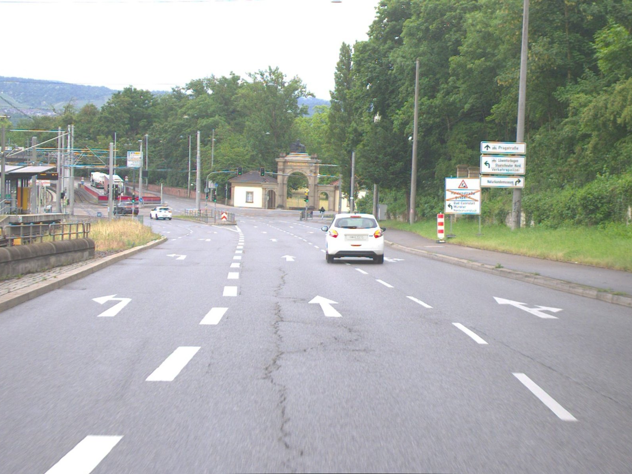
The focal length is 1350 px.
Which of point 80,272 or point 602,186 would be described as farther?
point 602,186

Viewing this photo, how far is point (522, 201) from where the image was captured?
7056 cm

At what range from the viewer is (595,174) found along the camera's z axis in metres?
60.0

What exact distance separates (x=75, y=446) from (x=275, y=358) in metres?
5.34

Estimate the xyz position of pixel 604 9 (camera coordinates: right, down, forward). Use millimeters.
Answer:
(13883, -10871, 64989)

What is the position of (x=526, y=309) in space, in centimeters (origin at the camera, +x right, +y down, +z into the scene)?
(314, 108, 2011)

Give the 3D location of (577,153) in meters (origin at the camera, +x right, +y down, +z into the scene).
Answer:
(12.48, -3.96, 64.41)

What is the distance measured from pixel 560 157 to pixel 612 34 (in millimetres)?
9468

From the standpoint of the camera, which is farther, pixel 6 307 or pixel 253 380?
pixel 6 307

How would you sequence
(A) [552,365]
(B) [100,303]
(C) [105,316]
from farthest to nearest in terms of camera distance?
(B) [100,303]
(C) [105,316]
(A) [552,365]

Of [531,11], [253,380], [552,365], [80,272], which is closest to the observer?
[253,380]

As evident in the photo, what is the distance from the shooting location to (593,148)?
60.0m

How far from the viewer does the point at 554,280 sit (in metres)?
28.3

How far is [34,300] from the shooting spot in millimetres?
21341

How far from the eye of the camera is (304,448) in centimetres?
872

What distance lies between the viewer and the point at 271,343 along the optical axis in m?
15.2

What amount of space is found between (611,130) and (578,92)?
4.89 m

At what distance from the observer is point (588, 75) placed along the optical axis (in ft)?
230

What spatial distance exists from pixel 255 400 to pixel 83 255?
911 inches

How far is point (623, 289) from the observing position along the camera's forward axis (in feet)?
75.7

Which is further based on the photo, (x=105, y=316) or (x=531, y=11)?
(x=531, y=11)

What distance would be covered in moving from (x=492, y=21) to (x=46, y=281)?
56.9 meters

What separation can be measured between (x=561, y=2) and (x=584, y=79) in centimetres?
533
